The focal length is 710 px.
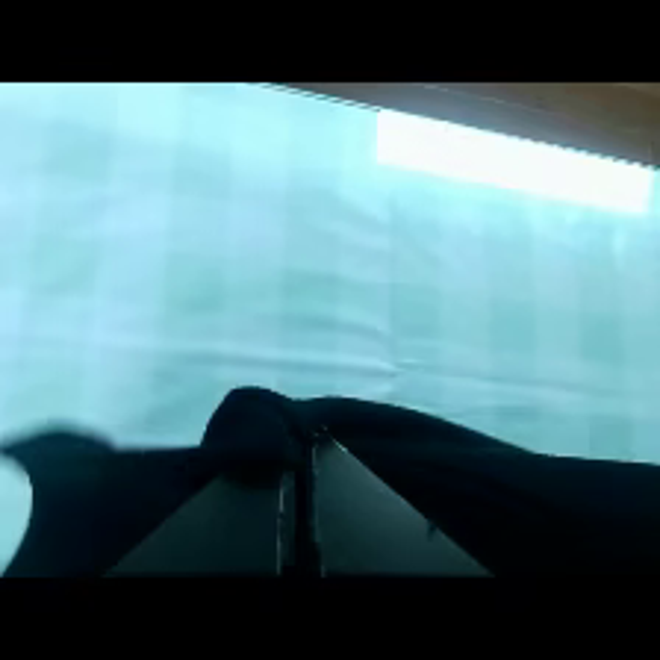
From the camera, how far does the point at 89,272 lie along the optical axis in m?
0.43

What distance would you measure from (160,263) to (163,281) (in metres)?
0.01

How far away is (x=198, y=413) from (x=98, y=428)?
0.191ft

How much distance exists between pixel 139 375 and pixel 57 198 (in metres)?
0.12

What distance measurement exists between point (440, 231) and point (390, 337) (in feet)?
0.31

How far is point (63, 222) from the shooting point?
0.43 m

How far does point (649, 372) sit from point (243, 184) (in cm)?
33.3

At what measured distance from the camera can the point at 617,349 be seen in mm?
532

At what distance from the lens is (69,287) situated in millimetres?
424

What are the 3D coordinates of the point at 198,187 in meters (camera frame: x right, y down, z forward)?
(-0.071, -0.102, 0.466)

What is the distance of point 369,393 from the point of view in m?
0.46

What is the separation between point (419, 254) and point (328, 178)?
0.08m

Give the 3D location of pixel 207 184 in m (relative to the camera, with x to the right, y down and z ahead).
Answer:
(-0.066, -0.104, 0.468)

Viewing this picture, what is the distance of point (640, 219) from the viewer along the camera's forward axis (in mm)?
578

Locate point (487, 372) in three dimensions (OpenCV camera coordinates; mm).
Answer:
(125, 22, 491)

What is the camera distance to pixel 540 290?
52.5 centimetres

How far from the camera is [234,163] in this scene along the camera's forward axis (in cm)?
47.8

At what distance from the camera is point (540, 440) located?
0.49 meters
